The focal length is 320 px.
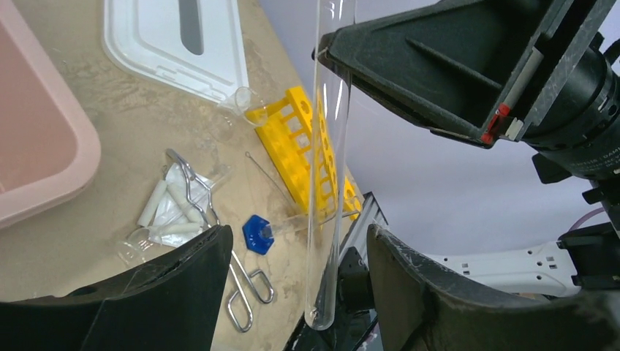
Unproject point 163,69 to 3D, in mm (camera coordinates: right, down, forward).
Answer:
(-190, -138, 392)

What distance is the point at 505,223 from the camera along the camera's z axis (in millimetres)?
691

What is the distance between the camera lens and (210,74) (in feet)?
1.49

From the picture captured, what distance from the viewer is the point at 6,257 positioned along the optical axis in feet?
0.77

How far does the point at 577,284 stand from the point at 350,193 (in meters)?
0.32

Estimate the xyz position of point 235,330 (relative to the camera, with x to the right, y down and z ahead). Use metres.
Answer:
(-0.094, 0.179, 0.370)

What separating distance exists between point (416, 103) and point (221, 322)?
0.33 metres

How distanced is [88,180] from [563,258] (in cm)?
51.9

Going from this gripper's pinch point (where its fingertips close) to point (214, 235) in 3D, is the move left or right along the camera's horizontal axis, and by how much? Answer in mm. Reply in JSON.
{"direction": "left", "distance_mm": 32}

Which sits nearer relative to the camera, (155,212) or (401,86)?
(401,86)

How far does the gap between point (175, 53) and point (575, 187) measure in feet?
2.44

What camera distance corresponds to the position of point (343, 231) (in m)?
0.65

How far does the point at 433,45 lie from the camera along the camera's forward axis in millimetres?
139

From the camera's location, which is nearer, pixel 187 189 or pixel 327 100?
pixel 327 100

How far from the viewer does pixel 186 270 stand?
0.10 metres

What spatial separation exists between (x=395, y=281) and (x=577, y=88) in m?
0.15

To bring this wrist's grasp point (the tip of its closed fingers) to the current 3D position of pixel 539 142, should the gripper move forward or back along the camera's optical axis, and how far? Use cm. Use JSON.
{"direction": "forward", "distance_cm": 3.6}

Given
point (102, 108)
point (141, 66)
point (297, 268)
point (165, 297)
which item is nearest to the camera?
point (165, 297)

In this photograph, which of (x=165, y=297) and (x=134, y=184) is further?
(x=134, y=184)

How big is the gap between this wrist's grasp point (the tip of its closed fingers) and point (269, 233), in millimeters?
320

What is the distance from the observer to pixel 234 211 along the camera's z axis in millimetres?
428

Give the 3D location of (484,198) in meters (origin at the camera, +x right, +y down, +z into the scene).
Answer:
(0.373, 0.044, 0.687)

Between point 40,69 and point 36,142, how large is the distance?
0.04 meters

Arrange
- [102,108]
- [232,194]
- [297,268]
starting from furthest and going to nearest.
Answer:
1. [297,268]
2. [232,194]
3. [102,108]

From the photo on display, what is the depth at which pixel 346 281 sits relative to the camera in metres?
0.54

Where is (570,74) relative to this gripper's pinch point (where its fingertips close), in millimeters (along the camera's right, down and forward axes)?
(135, -76, 6)

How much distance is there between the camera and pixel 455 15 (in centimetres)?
13.8
